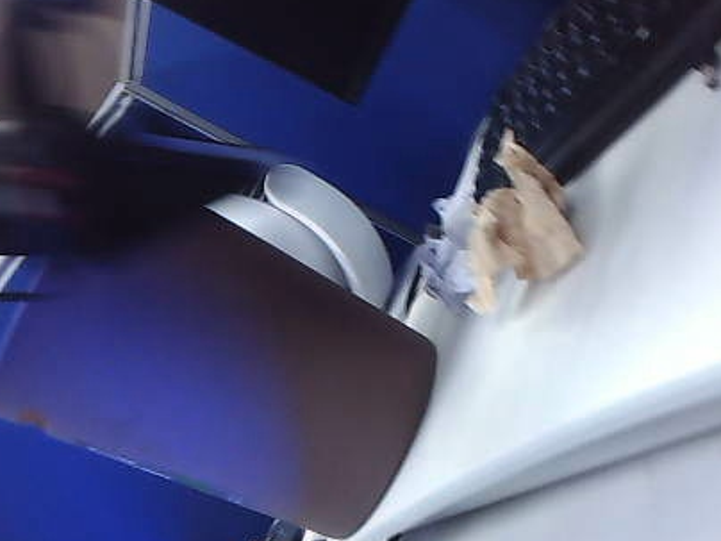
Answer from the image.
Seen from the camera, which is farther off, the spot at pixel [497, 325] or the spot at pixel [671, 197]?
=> the spot at pixel [497, 325]
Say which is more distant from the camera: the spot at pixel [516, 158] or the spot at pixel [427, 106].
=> the spot at pixel [427, 106]
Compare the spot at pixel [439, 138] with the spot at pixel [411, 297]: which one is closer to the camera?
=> the spot at pixel [411, 297]
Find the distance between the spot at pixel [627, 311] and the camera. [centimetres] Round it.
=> 34 centimetres
